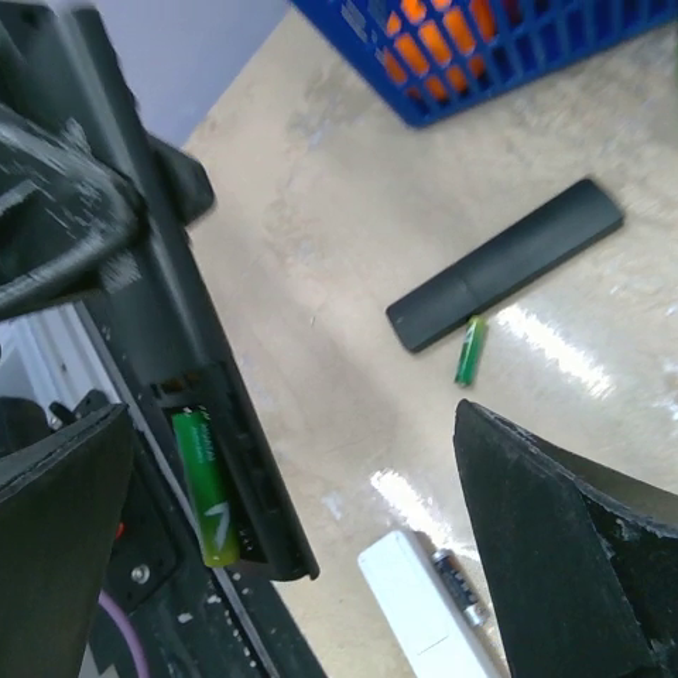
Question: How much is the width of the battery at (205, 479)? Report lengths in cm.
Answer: 1.1

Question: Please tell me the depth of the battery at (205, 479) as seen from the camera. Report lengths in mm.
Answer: 148

